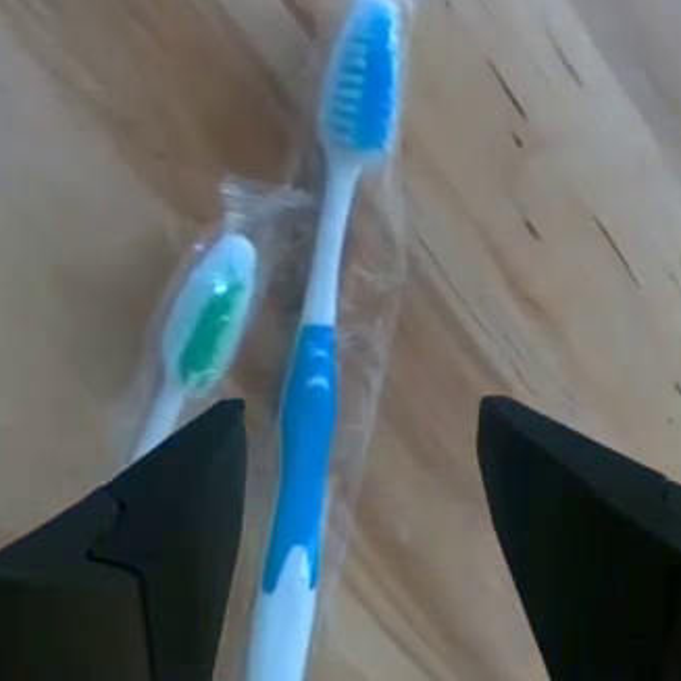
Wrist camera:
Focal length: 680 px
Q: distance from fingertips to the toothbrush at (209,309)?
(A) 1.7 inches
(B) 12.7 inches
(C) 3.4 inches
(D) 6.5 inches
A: A
